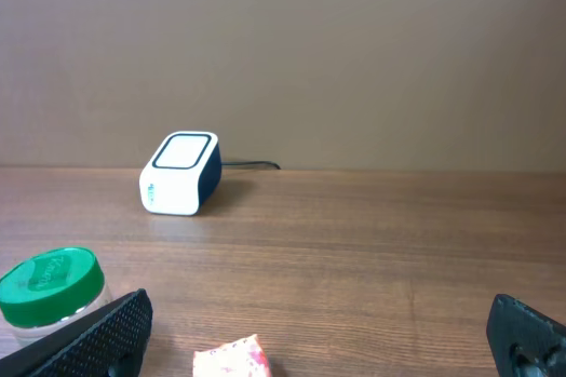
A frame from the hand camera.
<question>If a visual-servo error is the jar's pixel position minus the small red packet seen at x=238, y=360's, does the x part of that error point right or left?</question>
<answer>Left</answer>
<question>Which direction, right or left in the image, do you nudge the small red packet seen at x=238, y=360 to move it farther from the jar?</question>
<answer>Right</answer>
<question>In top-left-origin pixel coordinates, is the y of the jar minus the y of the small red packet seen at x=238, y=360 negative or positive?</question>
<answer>Negative</answer>
